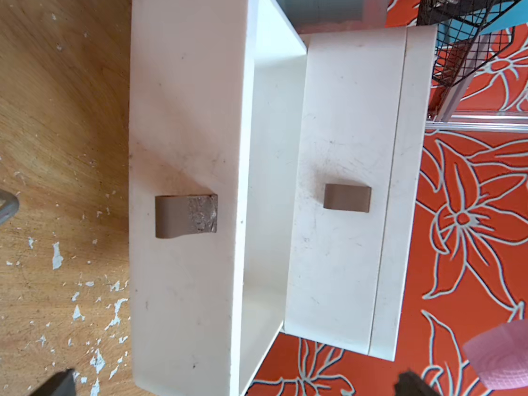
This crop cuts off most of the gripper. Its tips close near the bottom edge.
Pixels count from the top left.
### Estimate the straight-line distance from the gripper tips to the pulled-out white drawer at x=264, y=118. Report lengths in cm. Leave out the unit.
23.8

